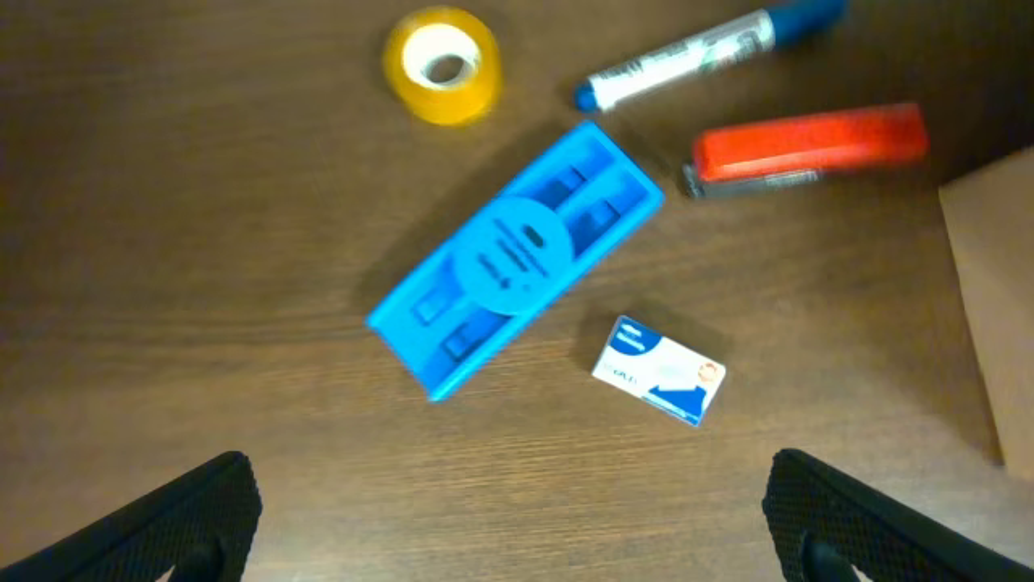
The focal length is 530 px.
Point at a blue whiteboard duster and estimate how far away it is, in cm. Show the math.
Position in the image: (584, 196)
Edges: (401, 359), (627, 157)
Size in pixels = √((627 - 401)² + (359 - 157)²) = 303 px
Physical size ≈ 14.2 cm
Distance = focal length · physical size / size in pixels = 530 · 14.2 / 303 = 24.8 cm
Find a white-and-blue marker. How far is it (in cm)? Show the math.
Position in the image: (777, 25)
Edges: (703, 32), (716, 68)
Size in pixels = √((716 - 703)² + (68 - 32)²) = 38 px
Physical size ≈ 1.8 cm
Distance = focal length · physical size / size in pixels = 530 · 1.8 / 38 = 25.1 cm
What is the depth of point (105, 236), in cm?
28.2
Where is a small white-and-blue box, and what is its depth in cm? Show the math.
Position in the image: (648, 364)
Edges: (606, 344), (713, 398)
Size in pixels = √((713 - 606)² + (398 - 344)²) = 120 px
Physical size ≈ 5.2 cm
Distance = focal length · physical size / size in pixels = 530 · 5.2 / 120 = 23.0 cm
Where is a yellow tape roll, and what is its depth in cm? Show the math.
Position in the image: (440, 34)
Edges: (396, 90), (494, 41)
Size in pixels = √((494 - 396)² + (90 - 41)²) = 110 px
Physical size ≈ 5.5 cm
Distance = focal length · physical size / size in pixels = 530 · 5.5 / 110 = 26.5 cm
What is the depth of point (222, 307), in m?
0.271
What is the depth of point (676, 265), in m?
0.256
